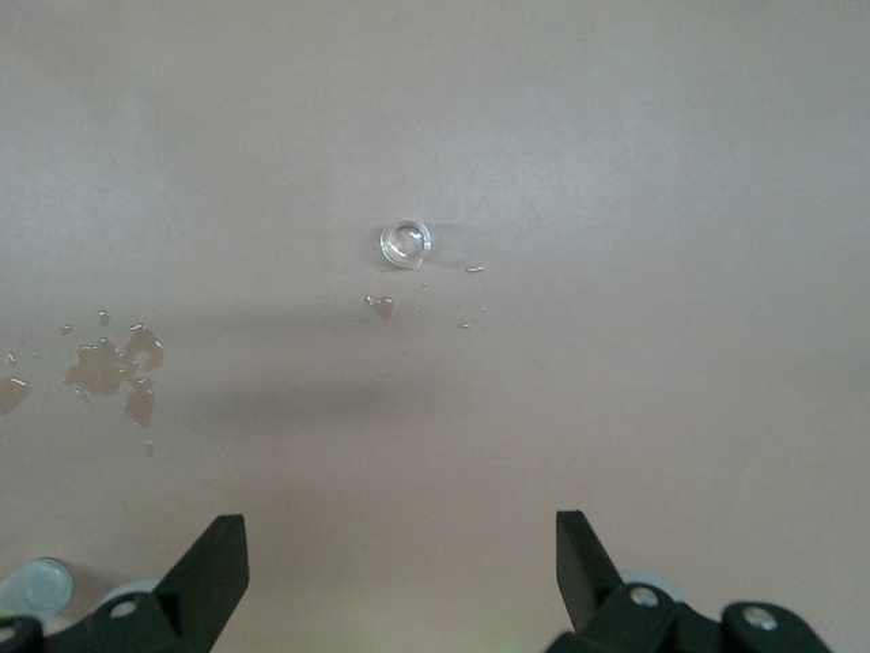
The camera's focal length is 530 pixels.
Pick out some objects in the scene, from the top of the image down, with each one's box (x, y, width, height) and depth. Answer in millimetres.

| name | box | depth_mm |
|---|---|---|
| small clear glass vial | [381, 220, 51, 48] | 600 |
| clear plastic bottle | [0, 558, 75, 65] | 637 |

